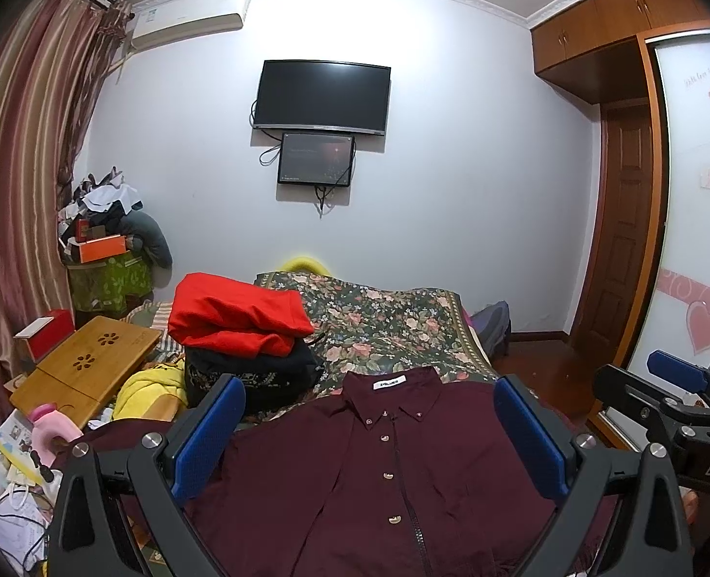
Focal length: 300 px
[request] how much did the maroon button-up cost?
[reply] Can't tell the price from the photo.
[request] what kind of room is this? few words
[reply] a cluttered bedroom
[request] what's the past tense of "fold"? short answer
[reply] folded
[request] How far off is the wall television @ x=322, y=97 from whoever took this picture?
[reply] approximately 1.4 m
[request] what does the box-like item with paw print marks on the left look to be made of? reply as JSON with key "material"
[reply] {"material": "wood"}
